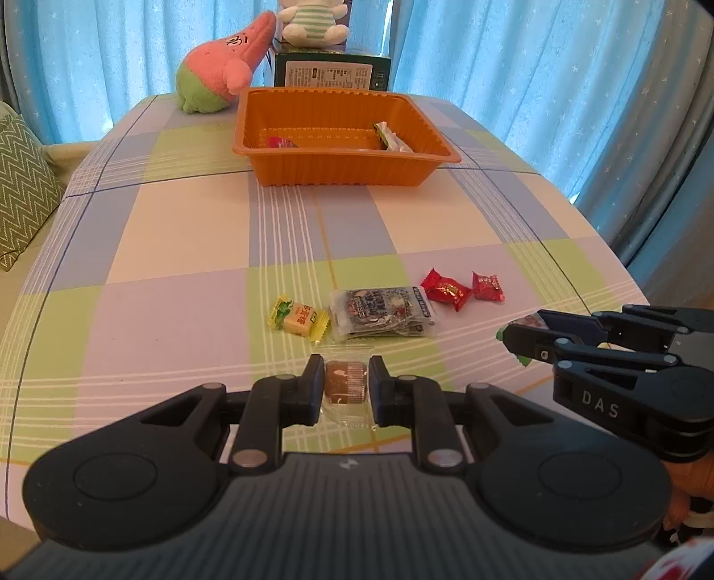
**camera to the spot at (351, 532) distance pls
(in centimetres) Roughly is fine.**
About 4 centimetres.

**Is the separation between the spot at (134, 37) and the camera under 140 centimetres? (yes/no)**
Yes.

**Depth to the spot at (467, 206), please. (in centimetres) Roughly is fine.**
About 42 centimetres.

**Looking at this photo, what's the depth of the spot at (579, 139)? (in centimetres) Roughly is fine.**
About 81 centimetres.

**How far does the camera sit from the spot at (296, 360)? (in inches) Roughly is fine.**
About 10 inches.

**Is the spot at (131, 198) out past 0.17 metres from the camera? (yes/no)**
Yes.

